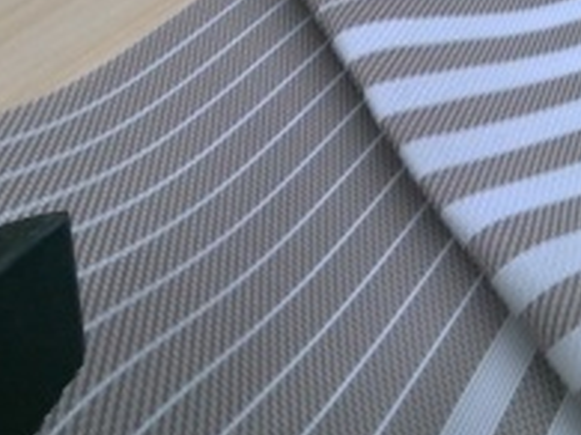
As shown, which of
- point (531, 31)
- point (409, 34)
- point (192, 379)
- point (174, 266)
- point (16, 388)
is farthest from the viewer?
point (531, 31)

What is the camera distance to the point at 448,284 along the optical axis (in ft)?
0.605

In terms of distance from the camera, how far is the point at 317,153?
0.679 ft

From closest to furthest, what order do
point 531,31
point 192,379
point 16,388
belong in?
point 16,388 → point 192,379 → point 531,31

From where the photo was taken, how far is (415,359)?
0.171m

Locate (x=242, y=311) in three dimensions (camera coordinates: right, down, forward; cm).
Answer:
(-1.2, 2.4, 17.0)

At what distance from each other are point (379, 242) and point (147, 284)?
0.221 feet

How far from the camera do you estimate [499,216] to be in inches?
7.16

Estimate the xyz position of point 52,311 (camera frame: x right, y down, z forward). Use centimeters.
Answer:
(-2.8, 1.1, 8.0)

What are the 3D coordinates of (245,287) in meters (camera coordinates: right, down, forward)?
(-0.012, 0.019, 0.176)

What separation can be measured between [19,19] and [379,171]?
14.2 centimetres

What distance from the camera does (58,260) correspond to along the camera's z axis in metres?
0.081

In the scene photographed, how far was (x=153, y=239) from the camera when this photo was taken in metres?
0.181

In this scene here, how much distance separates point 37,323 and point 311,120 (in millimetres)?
149

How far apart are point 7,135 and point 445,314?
0.136 metres

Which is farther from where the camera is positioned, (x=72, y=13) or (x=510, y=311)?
(x=72, y=13)

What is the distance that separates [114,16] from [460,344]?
16.8cm

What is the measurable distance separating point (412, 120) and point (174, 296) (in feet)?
0.291

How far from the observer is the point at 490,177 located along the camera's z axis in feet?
0.625

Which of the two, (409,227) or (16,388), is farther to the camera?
(409,227)

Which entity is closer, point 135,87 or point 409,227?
point 409,227

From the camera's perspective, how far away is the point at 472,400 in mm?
165

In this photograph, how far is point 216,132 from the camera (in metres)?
0.210
